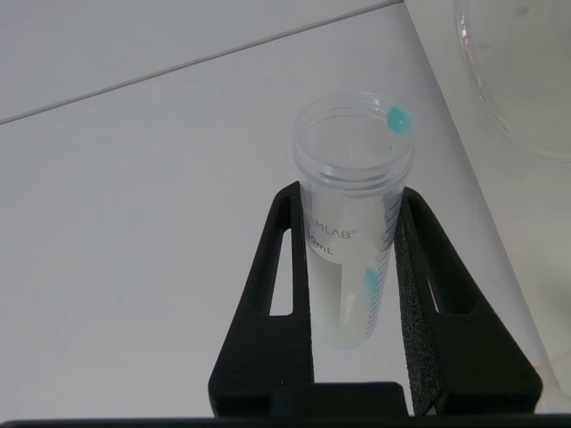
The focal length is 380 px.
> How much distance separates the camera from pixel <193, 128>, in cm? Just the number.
39.6
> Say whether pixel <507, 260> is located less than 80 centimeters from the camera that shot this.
Yes.
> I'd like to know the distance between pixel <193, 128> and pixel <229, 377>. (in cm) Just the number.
35.6
